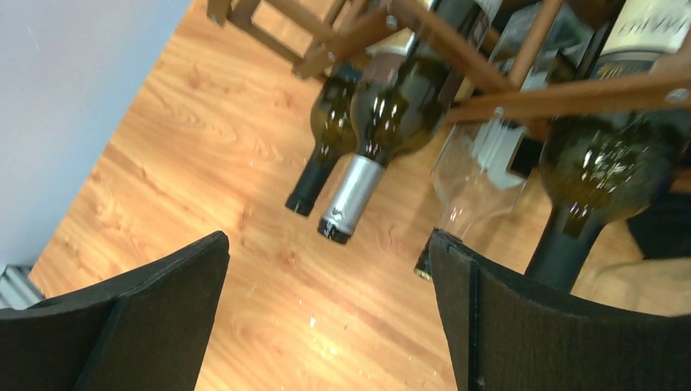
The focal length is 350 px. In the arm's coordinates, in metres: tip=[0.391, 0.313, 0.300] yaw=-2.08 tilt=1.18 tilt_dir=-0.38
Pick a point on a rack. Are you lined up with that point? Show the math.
Rack: at (656, 90)
Spot straight below the gripper: (410, 276)
Offset right in the picture ≈ 0.148 m
Offset up in the picture ≈ 0.070 m
Picture right, in the arm's axes = (cos(yaw), sin(yaw)) = (cos(-2.08), sin(-2.08)) = (-0.487, -0.873)
Picture up, in the arm's axes = (-sin(yaw), cos(yaw)) = (0.873, -0.487)
Move = offset right × picture right + offset up × picture up = 0.148 × (-0.487, -0.873) + 0.070 × (0.873, -0.487) = (-0.011, -0.163) m
New position = tip + move = (0.391, 0.313) + (-0.011, -0.163) = (0.380, 0.150) m
Length of the move = √((-0.011)² + (-0.163)²) = 0.163 m
Lined up (within 0.02 m)? 0.163 ≥ 0.02, so no
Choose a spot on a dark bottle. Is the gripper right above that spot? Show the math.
Dark bottle: at (329, 116)
Spot straight below the gripper: (410, 276)
Offset right in the picture ≈ -0.062 m
Offset up in the picture ≈ 0.159 m
Picture right, in the arm's axes = (cos(yaw), sin(yaw)) = (cos(-2.08), sin(-2.08)) = (-0.487, -0.873)
Picture up, in the arm's axes = (-sin(yaw), cos(yaw)) = (0.873, -0.487)
Move = offset right × picture right + offset up × picture up = -0.062 × (-0.487, -0.873) + 0.159 × (0.873, -0.487) = (0.169, -0.023) m
New position = tip + move = (0.391, 0.313) + (0.169, -0.023) = (0.560, 0.290) m
Length of the move = √(0.169² + (-0.023)²) = 0.171 m
Lined up (within 0.02 m)? 0.171 ≥ 0.02, so no
